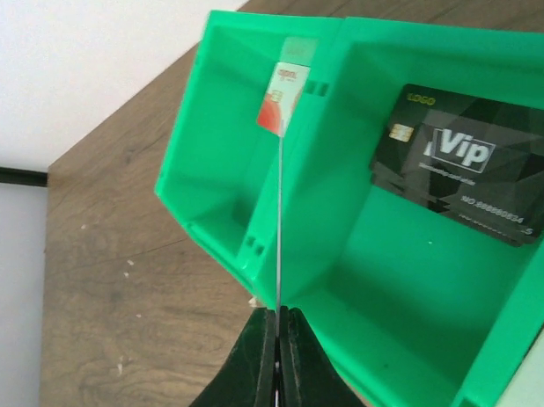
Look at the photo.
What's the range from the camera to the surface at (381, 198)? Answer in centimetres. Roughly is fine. Approx. 22 centimetres.
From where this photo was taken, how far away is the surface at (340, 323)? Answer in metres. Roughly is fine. Approx. 0.21 metres.
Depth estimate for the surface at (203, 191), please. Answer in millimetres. Approx. 291 millimetres.
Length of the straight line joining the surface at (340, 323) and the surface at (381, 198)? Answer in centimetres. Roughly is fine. Approx. 8 centimetres.
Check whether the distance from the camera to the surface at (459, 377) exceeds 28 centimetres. No.
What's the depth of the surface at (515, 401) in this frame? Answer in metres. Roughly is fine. Approx. 0.11 metres.
